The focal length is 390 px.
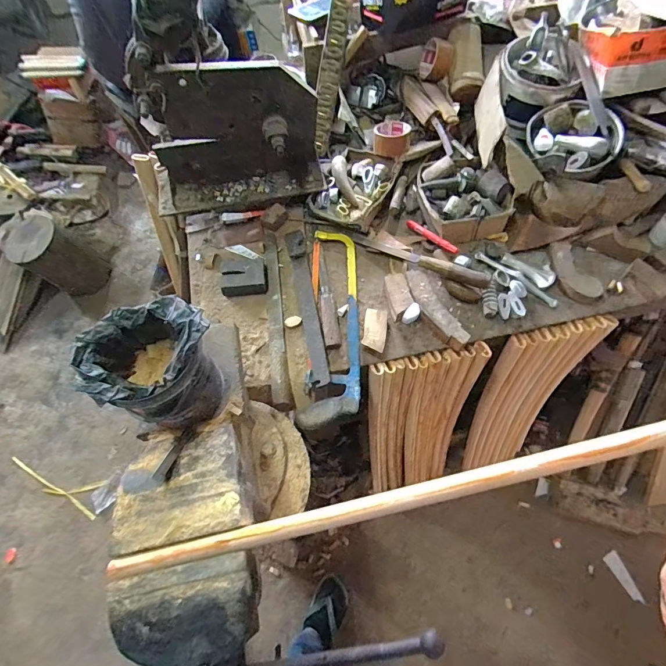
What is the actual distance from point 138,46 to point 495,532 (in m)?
1.527

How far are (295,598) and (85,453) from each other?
34.93 inches

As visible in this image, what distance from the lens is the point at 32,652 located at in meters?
1.161

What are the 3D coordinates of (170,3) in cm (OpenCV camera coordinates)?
(-24.5, -49.7, 58.3)

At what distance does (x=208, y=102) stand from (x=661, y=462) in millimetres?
1570

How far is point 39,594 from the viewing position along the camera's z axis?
119.9 cm

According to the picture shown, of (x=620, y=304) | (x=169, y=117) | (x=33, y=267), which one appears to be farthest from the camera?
(x=33, y=267)

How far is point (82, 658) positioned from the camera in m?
1.140

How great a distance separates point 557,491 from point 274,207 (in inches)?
48.39

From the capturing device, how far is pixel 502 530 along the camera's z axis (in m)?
1.256

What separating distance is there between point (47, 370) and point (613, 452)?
190.9 centimetres

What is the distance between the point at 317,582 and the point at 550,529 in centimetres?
76.1

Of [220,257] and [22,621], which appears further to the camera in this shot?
[22,621]

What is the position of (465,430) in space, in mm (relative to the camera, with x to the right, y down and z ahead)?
(398, 293, 1159)

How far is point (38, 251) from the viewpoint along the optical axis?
1.520 meters

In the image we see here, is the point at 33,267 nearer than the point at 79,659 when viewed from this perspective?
No

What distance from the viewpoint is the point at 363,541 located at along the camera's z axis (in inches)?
49.28

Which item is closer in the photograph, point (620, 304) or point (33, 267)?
point (620, 304)

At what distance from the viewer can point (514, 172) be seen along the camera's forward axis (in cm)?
79.1

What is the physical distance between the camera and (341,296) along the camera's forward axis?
2.626ft

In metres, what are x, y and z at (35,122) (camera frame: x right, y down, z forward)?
(-1.640, -1.160, 2.131)

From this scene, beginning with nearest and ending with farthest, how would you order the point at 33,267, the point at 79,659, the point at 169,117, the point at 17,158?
the point at 169,117
the point at 79,659
the point at 33,267
the point at 17,158

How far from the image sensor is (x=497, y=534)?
1253 millimetres
